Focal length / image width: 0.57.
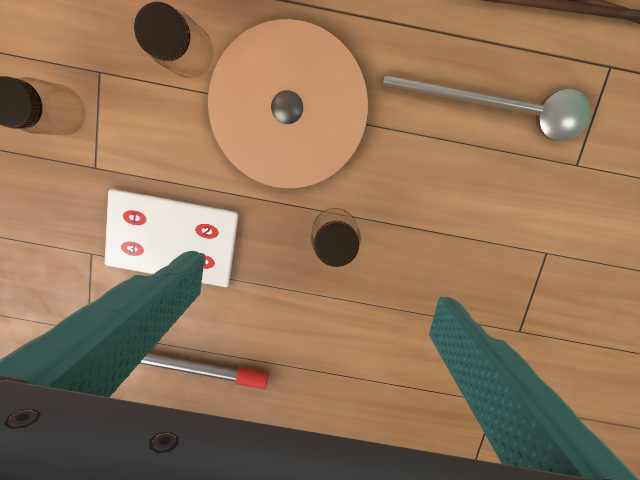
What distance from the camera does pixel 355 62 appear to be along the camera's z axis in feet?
1.34

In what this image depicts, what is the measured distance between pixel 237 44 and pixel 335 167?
0.17 metres

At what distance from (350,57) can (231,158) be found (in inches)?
6.83

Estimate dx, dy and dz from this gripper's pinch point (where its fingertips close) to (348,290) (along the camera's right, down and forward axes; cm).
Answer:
(3.7, 3.5, 28.0)

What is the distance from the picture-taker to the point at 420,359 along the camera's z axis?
50.8cm

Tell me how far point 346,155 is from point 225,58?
169 millimetres

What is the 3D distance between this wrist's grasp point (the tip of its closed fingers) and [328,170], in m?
0.26

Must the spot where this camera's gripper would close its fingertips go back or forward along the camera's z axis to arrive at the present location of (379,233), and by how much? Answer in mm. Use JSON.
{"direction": "forward", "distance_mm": 262}

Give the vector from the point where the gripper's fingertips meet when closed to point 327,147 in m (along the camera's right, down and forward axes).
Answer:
(0.009, -0.136, 0.223)

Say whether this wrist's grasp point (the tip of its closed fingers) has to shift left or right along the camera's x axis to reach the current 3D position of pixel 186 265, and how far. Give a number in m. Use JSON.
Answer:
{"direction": "left", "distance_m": 0.063}

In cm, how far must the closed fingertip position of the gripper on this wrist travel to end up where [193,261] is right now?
6.8

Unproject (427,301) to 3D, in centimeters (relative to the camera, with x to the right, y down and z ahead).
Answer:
(14.0, 8.0, 48.8)

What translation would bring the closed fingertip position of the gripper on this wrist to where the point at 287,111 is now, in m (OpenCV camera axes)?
(-0.035, -0.171, 0.205)

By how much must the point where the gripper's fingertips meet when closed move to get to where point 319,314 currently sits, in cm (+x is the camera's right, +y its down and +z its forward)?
(0.0, 6.8, 28.9)

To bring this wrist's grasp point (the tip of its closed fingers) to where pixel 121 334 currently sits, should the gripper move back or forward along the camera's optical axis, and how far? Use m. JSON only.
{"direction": "back", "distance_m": 0.086}

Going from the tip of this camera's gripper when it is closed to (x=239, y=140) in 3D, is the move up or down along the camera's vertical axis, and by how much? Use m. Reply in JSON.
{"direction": "up", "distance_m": 0.144}

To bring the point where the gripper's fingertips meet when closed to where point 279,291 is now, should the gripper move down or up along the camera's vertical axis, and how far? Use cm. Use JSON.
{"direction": "down", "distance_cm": 3.7}

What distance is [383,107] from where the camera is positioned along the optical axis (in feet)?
1.42

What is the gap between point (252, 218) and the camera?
0.47m

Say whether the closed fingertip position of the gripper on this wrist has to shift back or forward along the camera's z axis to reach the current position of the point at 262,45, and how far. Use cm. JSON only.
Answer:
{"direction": "forward", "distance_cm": 19.9}
